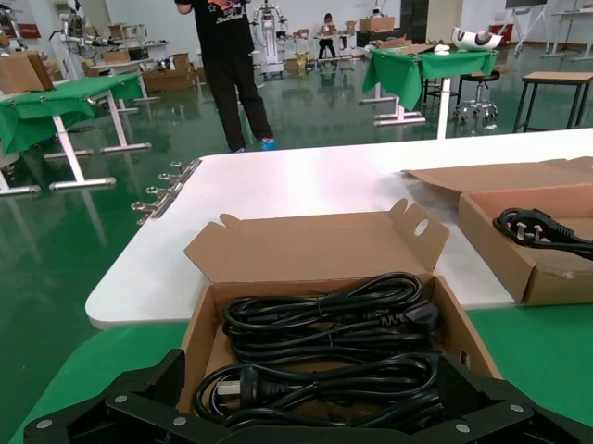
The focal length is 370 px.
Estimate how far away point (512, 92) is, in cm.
421.5
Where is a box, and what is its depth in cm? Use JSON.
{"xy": [377, 23], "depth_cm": 423.0}
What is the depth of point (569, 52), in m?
5.21
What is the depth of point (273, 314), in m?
0.36
